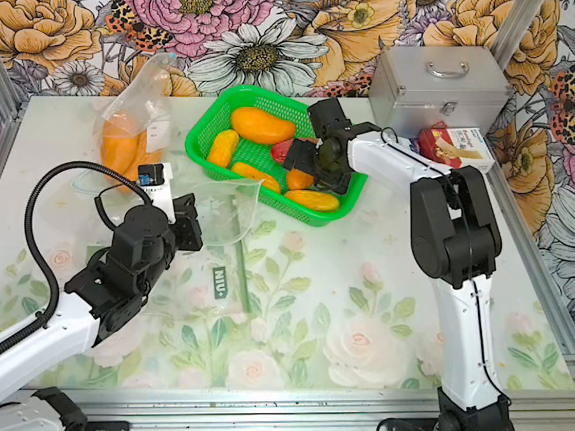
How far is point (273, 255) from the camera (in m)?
0.974
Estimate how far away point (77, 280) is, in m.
0.607
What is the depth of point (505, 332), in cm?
89.4
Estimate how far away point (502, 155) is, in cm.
117.0
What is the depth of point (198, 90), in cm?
126.2
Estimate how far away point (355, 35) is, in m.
1.123
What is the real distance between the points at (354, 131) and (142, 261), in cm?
40.5
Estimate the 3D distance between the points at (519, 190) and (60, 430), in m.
1.037
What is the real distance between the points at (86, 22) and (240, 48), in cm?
35.8
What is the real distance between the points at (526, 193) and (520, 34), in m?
0.356
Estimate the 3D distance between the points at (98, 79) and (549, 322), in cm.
109.6
